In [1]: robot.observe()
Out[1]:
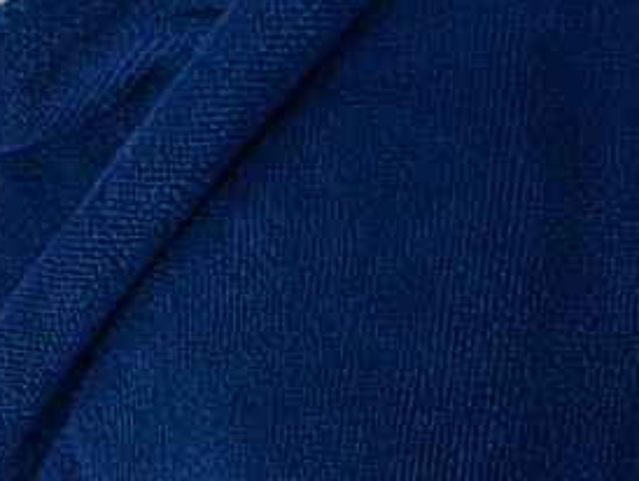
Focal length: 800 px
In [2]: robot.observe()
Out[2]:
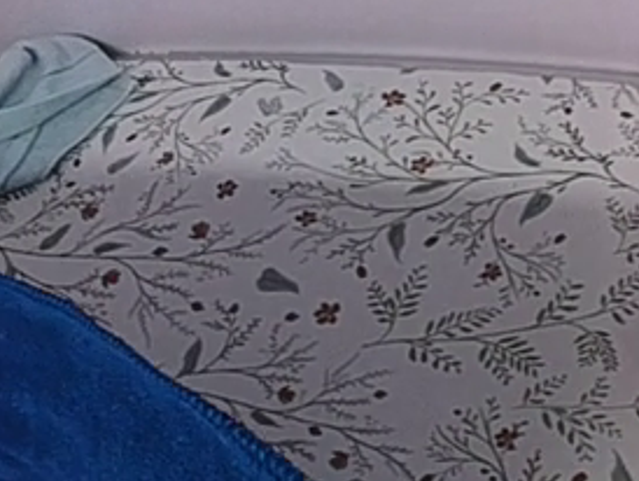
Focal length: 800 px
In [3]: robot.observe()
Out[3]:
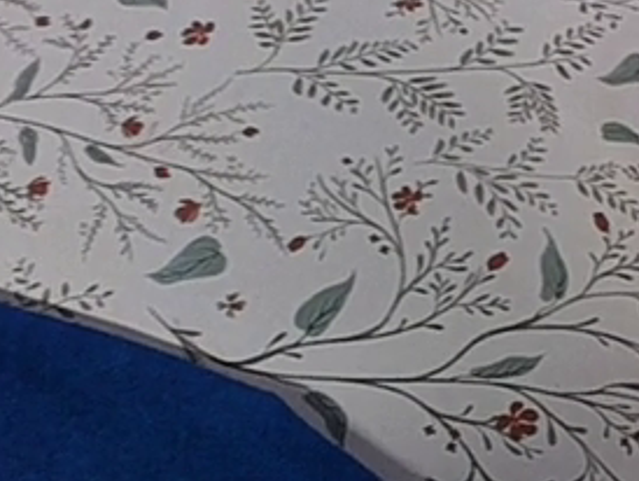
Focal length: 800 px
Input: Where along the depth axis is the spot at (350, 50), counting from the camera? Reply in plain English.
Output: 379 mm from the camera.
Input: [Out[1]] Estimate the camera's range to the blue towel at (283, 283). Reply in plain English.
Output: 120 mm or so.
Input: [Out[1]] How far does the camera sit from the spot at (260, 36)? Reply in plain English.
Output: About 112 mm from the camera.
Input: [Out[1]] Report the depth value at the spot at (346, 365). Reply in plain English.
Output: About 116 mm.
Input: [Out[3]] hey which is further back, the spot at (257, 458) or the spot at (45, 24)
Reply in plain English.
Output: I think the spot at (45, 24).
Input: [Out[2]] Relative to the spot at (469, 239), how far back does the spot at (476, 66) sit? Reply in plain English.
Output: I'd say 110 mm.
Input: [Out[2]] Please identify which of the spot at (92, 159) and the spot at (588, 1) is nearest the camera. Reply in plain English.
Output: The closer one is the spot at (588, 1).
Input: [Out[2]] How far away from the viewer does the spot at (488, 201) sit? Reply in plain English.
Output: The depth is 530 mm.
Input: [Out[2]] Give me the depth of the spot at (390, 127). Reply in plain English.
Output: 594 mm, roughly.
